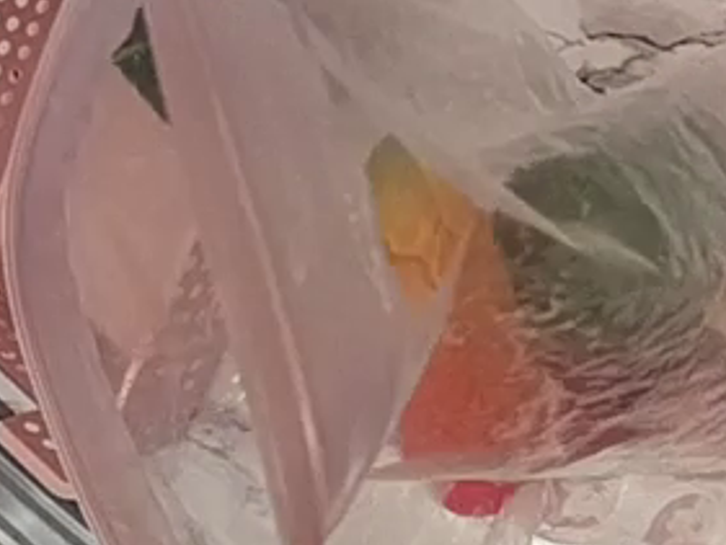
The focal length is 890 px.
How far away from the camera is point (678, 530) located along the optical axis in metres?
0.344

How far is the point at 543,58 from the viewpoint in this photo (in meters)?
0.371

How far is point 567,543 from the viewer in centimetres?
37.1

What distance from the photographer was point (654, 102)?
0.344m

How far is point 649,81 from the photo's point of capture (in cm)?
35.3

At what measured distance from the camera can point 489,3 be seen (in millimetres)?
379

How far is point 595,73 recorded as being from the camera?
1.204ft
